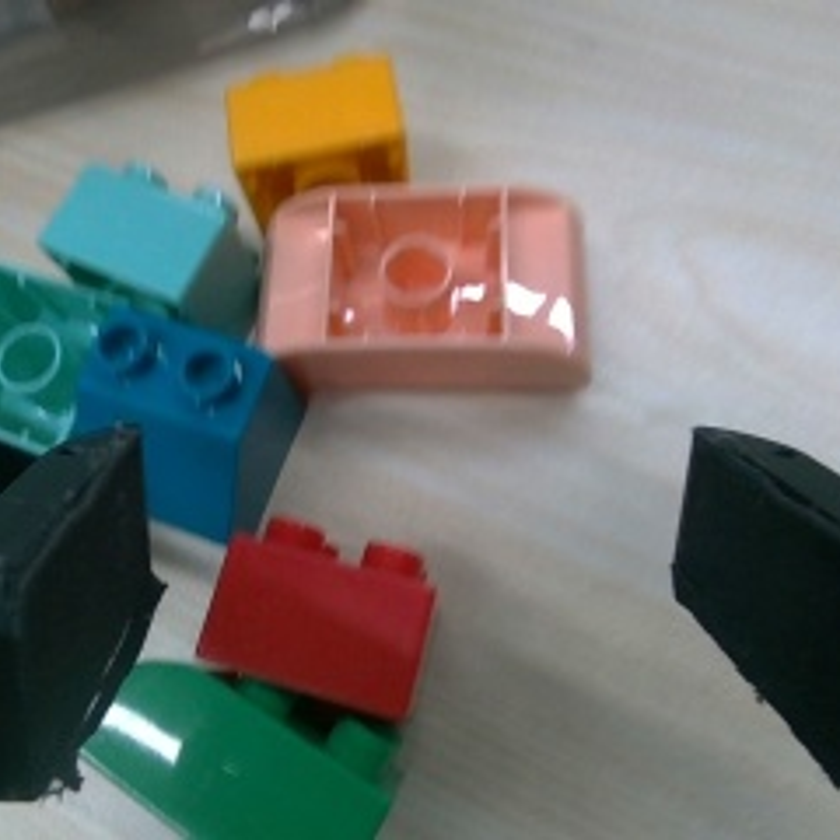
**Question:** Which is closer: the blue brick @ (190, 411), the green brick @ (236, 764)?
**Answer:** green brick

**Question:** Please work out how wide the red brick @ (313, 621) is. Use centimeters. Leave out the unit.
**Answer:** 1.9

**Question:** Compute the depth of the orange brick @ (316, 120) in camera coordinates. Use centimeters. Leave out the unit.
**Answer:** 13.7

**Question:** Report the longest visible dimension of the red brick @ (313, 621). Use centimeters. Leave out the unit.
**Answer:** 3.2

